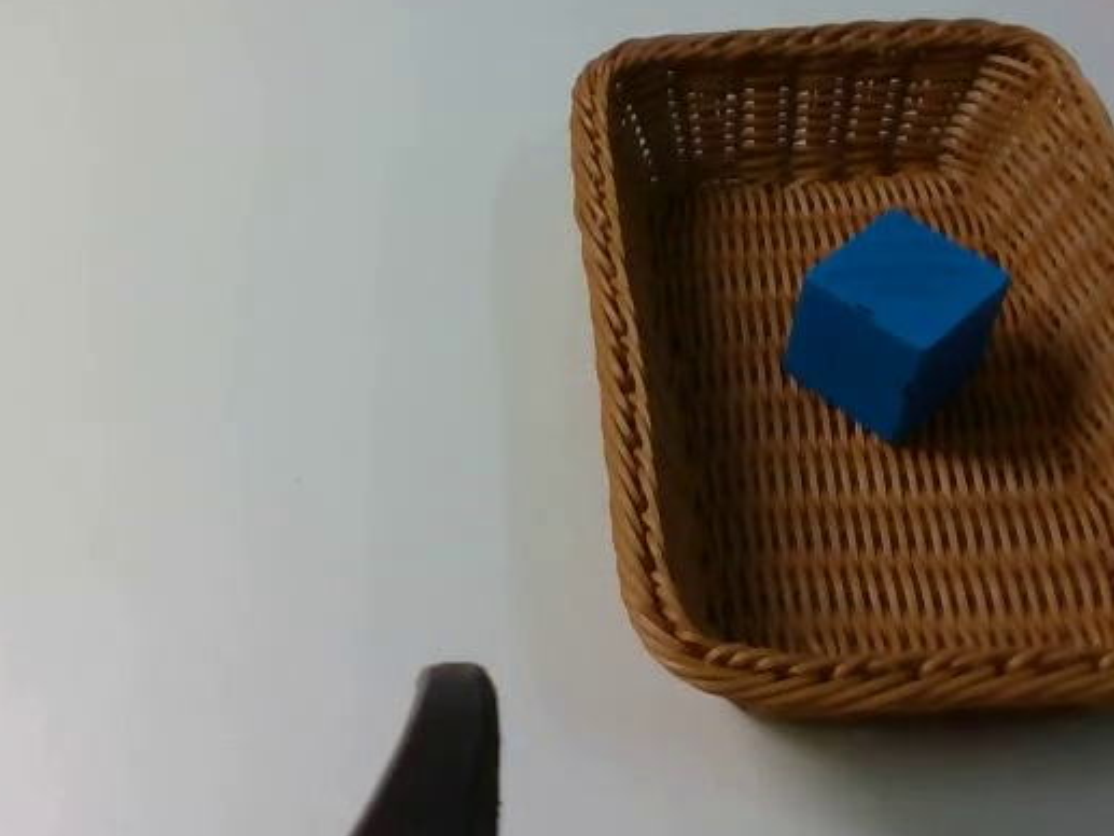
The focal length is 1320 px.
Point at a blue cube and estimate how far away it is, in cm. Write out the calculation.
Pixel: (895, 322)
Edge pixels: (841, 410), (943, 232)
Apparent span = sqrt((943 - 841)^2 + (410 - 232)^2) = 205 px
True span: about 7.2 cm
Depth = focal length * true span / apparent span = 1320 * 7.2 / 205 = 46.4 cm
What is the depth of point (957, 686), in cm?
37.0
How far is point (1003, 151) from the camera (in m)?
0.547
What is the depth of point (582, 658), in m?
0.441
